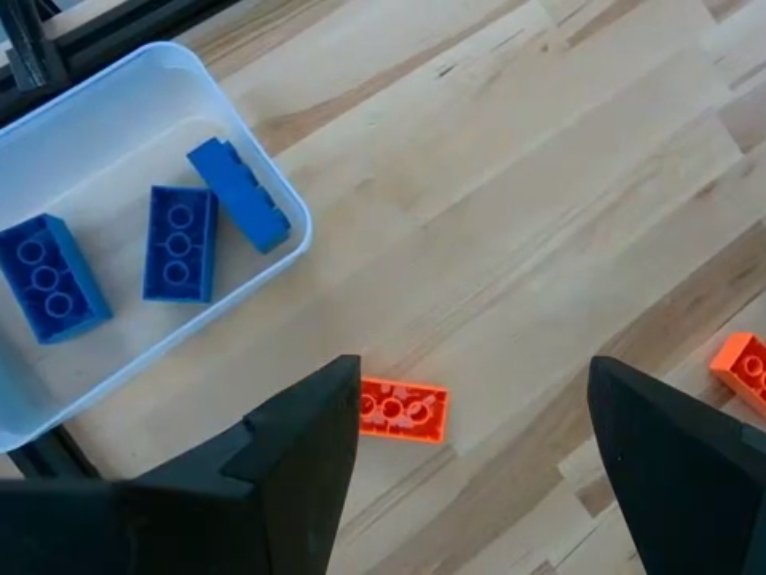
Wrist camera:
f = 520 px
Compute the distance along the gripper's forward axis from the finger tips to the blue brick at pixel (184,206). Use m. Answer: Projected onto the approach axis, the distance from the fingertips to the blue brick at pixel (184,206) comes to 0.189 m.
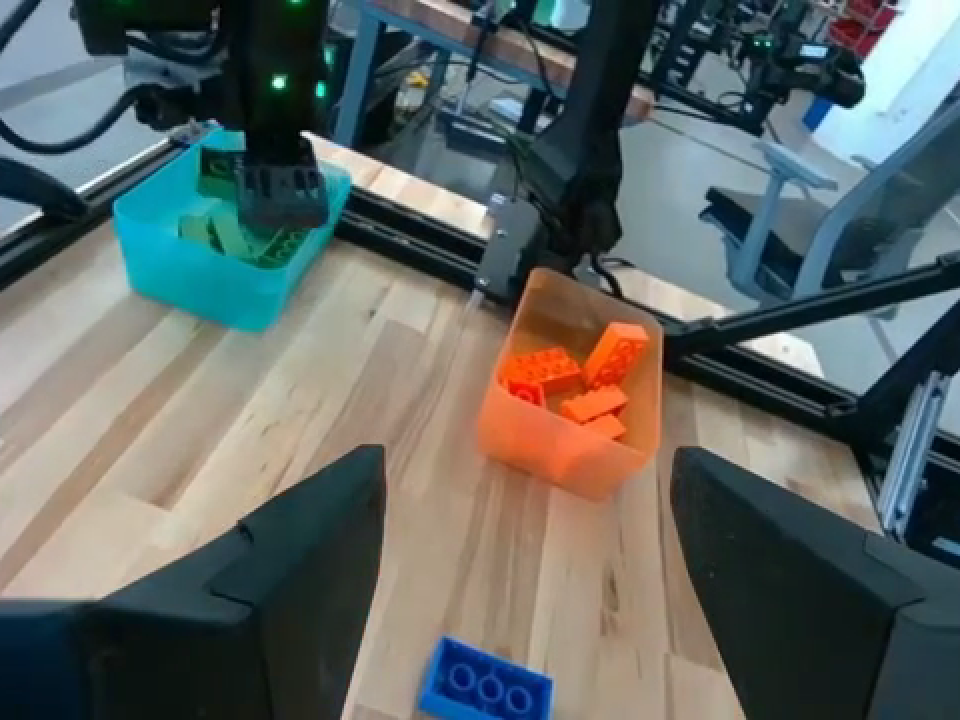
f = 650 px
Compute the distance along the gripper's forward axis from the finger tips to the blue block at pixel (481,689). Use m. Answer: Projected onto the approach axis, the distance from the fingertips to the blue block at pixel (481,689) comes to 0.161 m.
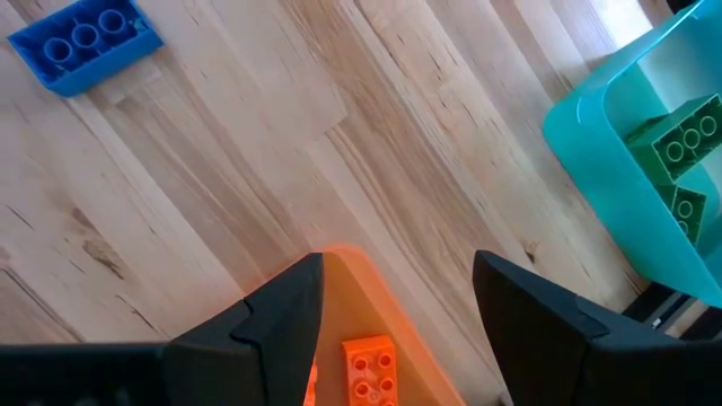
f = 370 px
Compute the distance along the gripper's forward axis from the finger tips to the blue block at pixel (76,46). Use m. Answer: Projected onto the approach axis, the distance from the fingertips to the blue block at pixel (76,46) comes to 0.124 m.
